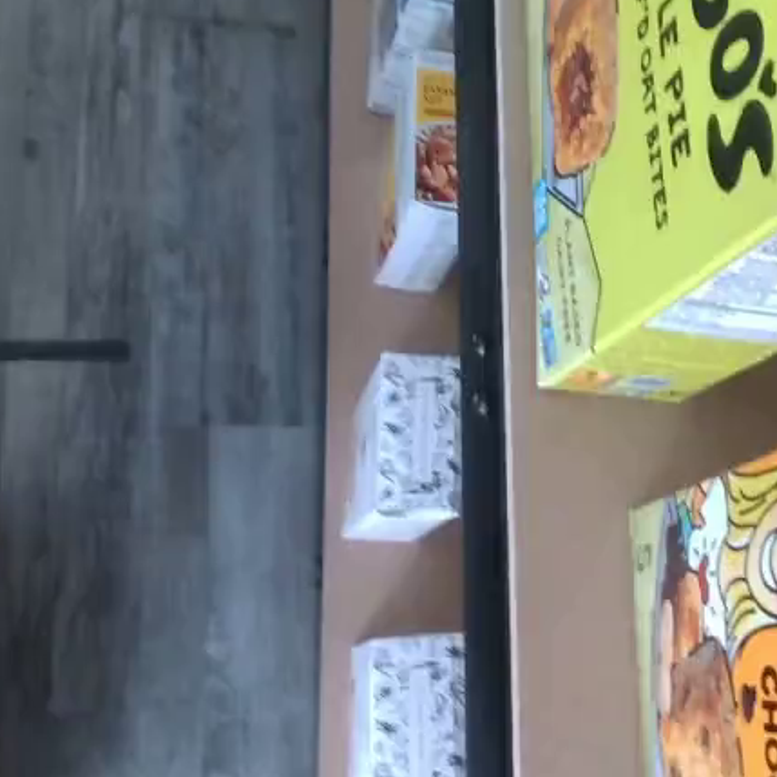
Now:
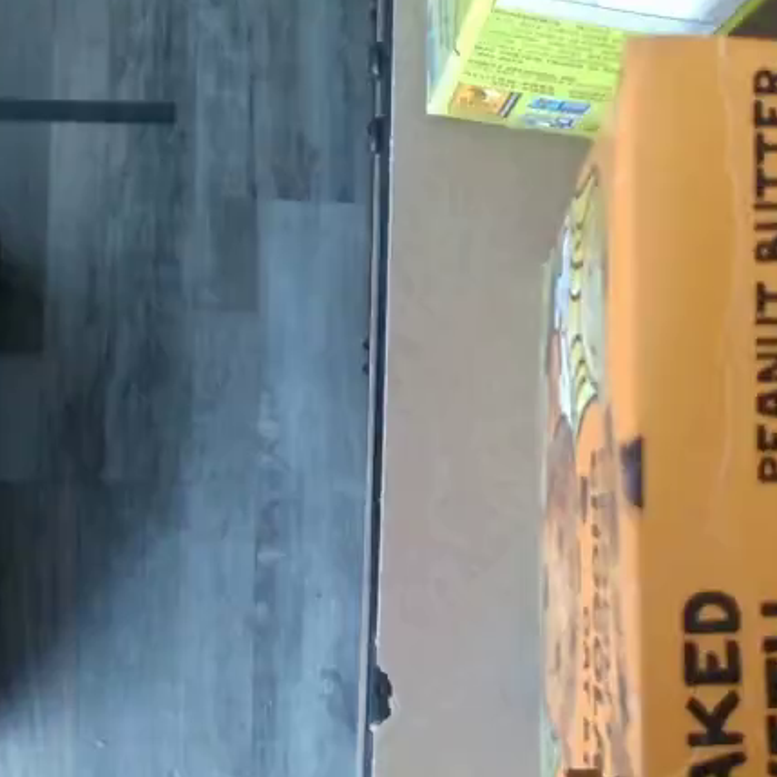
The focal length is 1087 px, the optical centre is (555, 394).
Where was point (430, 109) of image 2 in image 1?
[541, 384]
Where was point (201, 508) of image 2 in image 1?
[149, 736]
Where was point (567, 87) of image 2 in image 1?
[665, 371]
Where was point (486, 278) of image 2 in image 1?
[589, 511]
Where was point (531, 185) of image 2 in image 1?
[618, 438]
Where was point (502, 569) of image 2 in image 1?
[618, 751]
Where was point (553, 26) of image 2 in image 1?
[678, 337]
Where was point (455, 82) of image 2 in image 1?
[576, 367]
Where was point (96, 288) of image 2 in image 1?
[47, 519]
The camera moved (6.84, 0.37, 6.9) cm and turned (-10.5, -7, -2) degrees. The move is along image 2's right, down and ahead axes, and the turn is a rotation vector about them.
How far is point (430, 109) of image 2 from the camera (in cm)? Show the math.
In image 1: (541, 384)
Lens distortion: small
Corrected for the turn = (541, 384) rotated by (10.5, 7, 2) degrees = (680, 183)
Shift in x = 680 - 430 = 250 px
Pixels from centre = 680 - 555 = 125 px
Depth = (focal length * move right - pixels from centre * move ahead) / shift = (1087 * 6.84 - 125 * 6.9) / 250 = (7435.08 - 862.5) / 250 = 6572.58 / 250 = 26.3 cm
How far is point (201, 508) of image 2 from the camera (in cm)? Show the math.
In image 1: (149, 736)
Lens distortion: small
Corrected for the turn = (149, 736) rotated by (10.5, 7, 2) degrees = (299, 507)
Shift in x = 299 - 201 = 98 px
Pixels from centre = 299 - 555 = -256 px
Depth = (focal length * move right - pixels from centre * move ahead) / shift = (1087 * 6.84 - (-256) * 6.9) / 98 = (7435.08 - (-1766.4)) / 98 = 9201.48 / 98 = 93.9 cm
